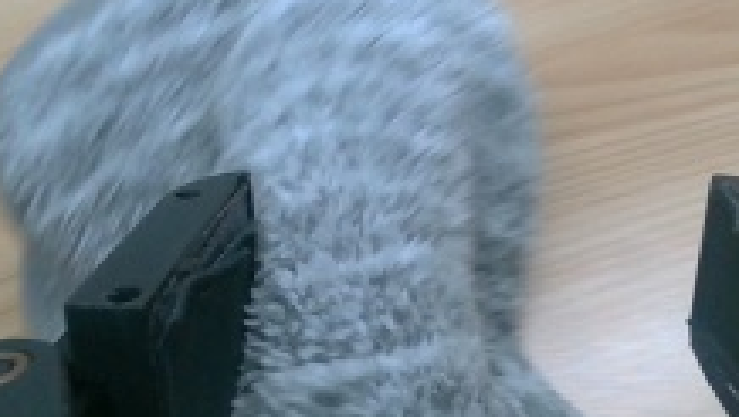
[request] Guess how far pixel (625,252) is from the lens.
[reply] 15.8 centimetres.
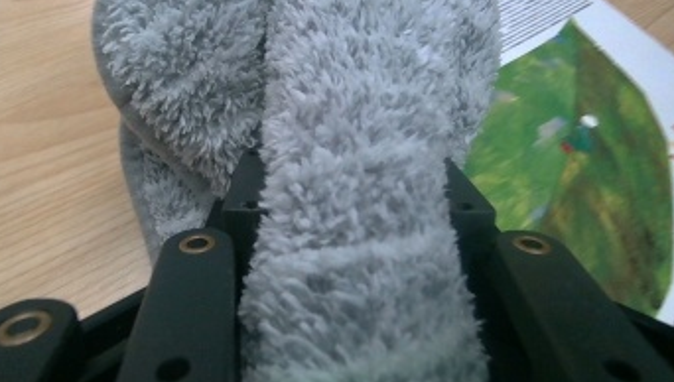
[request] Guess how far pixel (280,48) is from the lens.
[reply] 8.8 centimetres.
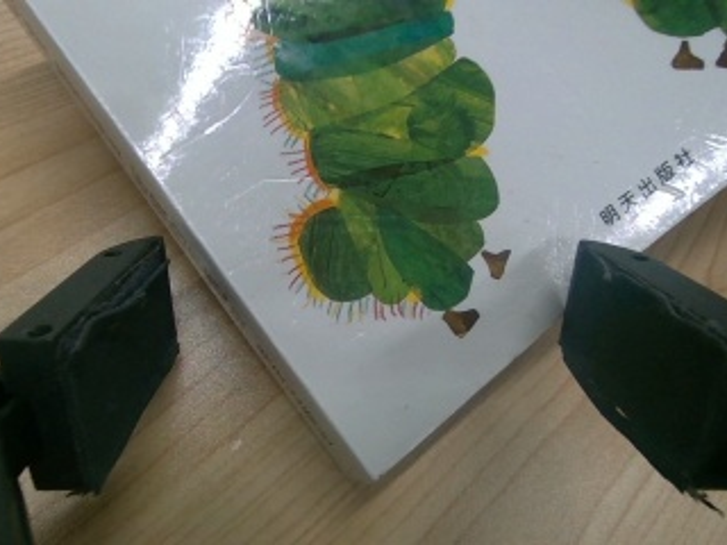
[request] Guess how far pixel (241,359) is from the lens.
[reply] 10.5 centimetres.
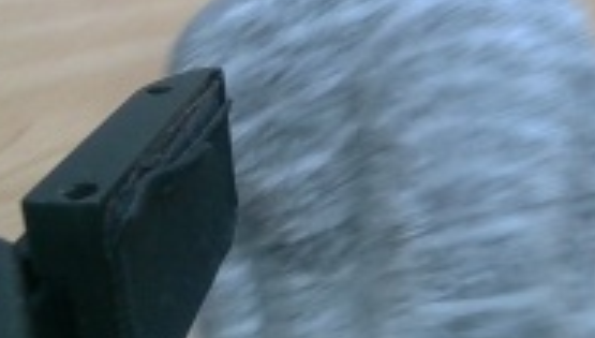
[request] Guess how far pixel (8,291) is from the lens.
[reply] 7.1 centimetres.
